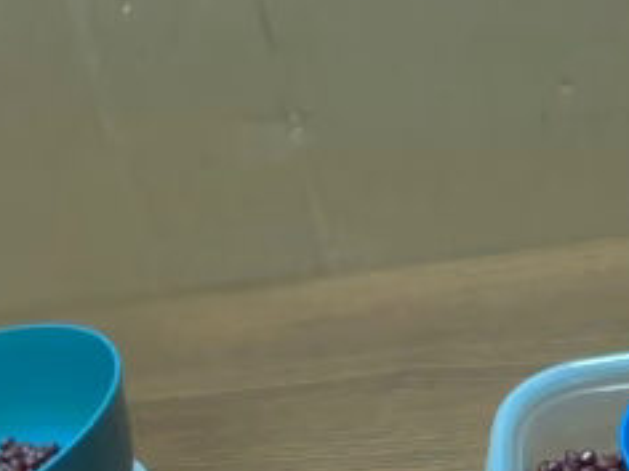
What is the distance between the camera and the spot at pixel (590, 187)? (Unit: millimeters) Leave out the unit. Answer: 595
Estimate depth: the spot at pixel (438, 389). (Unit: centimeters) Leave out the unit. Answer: 47.7
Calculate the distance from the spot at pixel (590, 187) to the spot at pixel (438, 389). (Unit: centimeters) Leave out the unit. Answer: 20.8
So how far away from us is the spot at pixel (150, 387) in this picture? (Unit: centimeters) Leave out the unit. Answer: 56.2
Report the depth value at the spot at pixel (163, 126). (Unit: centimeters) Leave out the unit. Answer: 65.4
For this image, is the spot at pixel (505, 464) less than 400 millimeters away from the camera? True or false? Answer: True
